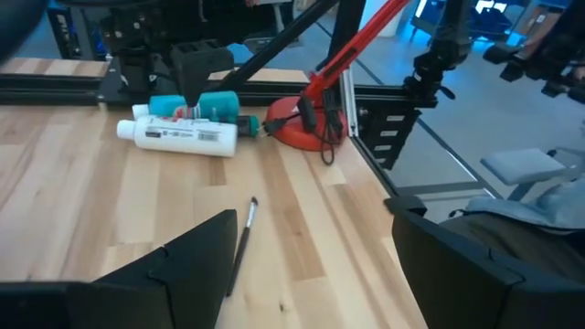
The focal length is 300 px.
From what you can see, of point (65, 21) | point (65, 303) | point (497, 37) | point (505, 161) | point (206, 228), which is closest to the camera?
point (65, 303)

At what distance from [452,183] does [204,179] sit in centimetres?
196.5

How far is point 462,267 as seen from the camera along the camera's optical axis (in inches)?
2.79

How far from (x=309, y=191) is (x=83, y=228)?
0.272 metres

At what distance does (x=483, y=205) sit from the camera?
73.9 cm

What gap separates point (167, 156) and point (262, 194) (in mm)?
154

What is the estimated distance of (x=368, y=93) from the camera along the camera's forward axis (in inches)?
26.50

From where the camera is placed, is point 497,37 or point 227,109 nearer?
point 227,109

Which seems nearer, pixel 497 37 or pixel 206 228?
pixel 206 228

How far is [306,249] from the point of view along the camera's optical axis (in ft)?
1.128

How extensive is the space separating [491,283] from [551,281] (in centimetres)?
1.1

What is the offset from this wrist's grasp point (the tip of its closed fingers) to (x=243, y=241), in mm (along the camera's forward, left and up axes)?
(222, 67, -64)

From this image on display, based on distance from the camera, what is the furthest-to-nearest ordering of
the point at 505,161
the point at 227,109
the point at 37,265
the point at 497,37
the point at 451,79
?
the point at 497,37 → the point at 451,79 → the point at 505,161 → the point at 227,109 → the point at 37,265

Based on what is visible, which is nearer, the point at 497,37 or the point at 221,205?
the point at 221,205

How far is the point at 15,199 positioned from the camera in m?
0.332

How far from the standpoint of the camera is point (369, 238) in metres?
0.370

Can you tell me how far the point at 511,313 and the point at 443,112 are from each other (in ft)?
10.305

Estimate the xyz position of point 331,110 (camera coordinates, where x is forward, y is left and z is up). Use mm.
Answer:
(492, -61, 95)

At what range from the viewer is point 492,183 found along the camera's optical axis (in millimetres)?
2032

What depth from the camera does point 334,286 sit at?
0.312 meters

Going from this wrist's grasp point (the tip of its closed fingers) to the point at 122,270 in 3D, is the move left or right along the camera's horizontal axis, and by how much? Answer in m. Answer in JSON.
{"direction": "left", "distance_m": 0.046}

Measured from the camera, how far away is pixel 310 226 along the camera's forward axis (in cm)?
37.0

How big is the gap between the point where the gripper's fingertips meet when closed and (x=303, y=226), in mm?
265

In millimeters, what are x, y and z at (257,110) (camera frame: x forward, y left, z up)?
(573, 72, 111)

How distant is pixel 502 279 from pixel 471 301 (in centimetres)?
1.1

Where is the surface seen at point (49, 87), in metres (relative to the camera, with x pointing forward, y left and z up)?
(0.498, 0.417, 0.136)

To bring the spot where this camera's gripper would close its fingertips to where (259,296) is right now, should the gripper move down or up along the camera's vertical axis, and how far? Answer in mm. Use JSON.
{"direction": "down", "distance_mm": 108}
